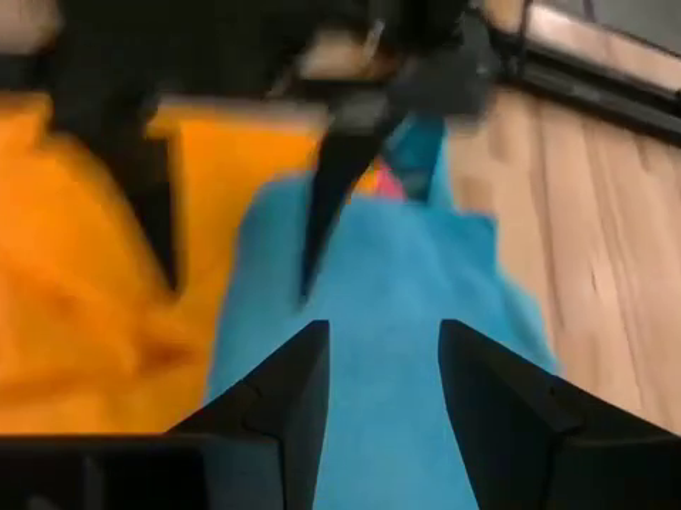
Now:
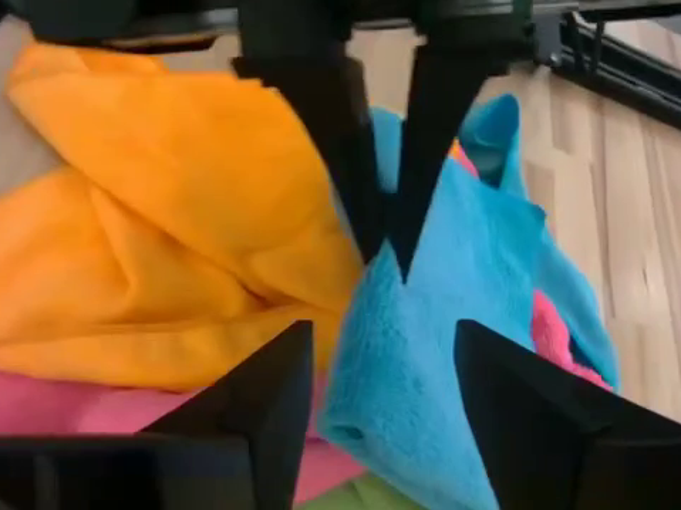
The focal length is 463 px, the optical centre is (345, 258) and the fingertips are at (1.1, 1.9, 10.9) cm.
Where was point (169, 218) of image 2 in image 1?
[59, 274]
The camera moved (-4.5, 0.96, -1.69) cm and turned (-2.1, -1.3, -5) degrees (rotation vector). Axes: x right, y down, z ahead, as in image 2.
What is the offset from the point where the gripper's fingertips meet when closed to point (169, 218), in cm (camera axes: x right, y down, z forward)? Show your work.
In image 1: (59, 274)
Lens distortion: small
Without the rotation = (59, 274) rotated by (2.1, 1.3, 5) degrees = (74, 233)
Disparity in x = 74 - 169 = -95 px
Pixels from centre = 74 - 345 = -271 px
Depth = (focal length × move right - pixels from centre × move ahead) / disparity = (463 × (-4.5) - (-271) × (-1.69)) / (-95) = (-2083.5 - 457.99) / (-95) = -2541.49 / (-95) = 26.8 cm
Right of the camera = (x - centre x) × depth / focal length = (169 - 345) × 26.8 / 463 = -10.2 cm
Down from the camera = (y - centre y) × depth / focal length = (218 - 258) × 26.8 / 463 = -2.3 cm
Offset = (right, down, depth) - fingertips = (-10.2, -2.3, 26.8) - (1.1, 1.9, 10.9) = (-11.3, -4.2, 15.9) cm
Between the fingers? no
